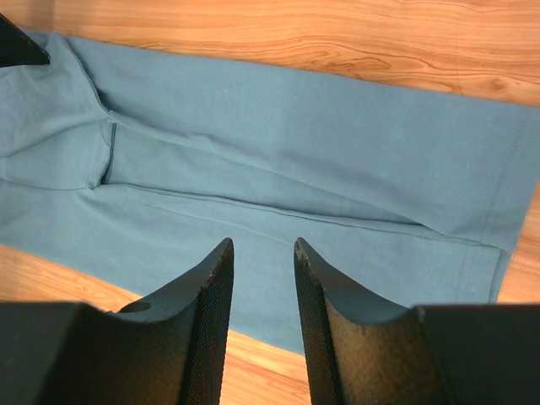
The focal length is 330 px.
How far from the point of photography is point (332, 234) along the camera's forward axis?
0.298 metres

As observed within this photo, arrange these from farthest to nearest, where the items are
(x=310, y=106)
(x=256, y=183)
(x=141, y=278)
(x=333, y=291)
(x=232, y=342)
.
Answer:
(x=141, y=278)
(x=232, y=342)
(x=256, y=183)
(x=310, y=106)
(x=333, y=291)

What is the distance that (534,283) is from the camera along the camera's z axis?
0.819ft

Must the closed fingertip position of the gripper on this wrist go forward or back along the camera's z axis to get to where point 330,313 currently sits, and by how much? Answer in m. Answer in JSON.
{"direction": "back", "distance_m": 0.082}

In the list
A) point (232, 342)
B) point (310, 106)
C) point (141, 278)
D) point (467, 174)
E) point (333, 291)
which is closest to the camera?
point (333, 291)

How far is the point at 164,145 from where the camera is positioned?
350 mm

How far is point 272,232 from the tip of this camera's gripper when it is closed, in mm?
171

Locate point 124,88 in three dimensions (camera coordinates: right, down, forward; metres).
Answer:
(-0.156, -0.124, 0.356)

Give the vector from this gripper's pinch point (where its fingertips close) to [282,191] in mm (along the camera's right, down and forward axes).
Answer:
(16, -30, 162)

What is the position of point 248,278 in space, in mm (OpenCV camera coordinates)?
(-18, 79, 334)

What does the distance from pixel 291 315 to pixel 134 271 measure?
7.50 inches

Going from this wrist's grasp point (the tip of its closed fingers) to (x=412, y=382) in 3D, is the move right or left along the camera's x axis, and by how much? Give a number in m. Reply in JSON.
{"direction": "right", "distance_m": 0.018}

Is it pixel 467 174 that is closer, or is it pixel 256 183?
pixel 467 174

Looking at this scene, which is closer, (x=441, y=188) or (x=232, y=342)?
(x=441, y=188)

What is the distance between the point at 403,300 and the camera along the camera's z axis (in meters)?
0.284

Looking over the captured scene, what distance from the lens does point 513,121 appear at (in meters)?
0.241

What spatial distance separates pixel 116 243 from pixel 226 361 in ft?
0.612

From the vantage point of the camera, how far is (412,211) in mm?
272

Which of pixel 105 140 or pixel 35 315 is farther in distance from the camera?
pixel 105 140

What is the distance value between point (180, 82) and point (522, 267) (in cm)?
34.6

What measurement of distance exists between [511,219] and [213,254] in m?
0.241

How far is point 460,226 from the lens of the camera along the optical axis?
26.0 cm

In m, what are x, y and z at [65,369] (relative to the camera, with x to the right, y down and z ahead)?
(-0.019, 0.016, 0.031)

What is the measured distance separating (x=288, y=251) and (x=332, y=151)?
103 mm

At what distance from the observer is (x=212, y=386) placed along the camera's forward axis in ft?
0.288

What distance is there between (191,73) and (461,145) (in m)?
0.254

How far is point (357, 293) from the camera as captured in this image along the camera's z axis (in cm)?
8.5
